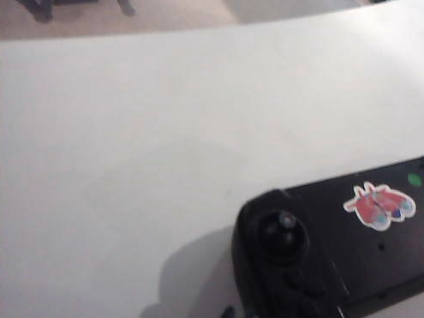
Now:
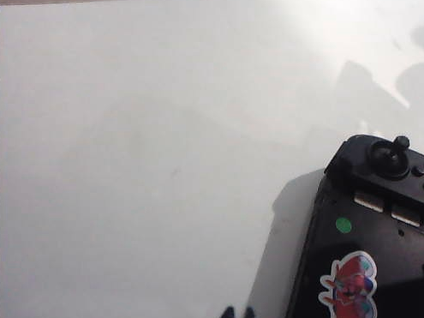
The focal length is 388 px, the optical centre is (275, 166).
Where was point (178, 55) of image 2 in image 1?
[232, 84]
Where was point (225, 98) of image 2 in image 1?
[275, 124]
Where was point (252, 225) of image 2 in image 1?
hidden
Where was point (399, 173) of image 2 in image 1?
moved
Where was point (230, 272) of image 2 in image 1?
hidden
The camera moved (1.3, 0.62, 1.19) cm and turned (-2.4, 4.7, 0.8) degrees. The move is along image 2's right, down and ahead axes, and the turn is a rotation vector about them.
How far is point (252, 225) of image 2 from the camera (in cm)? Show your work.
Same point in image 1: hidden, so can't triangulate
Depth ≈ 25.1 cm
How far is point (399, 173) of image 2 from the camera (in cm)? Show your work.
Same point in image 1: it moved, so can't triangulate
Depth ≈ 25.7 cm
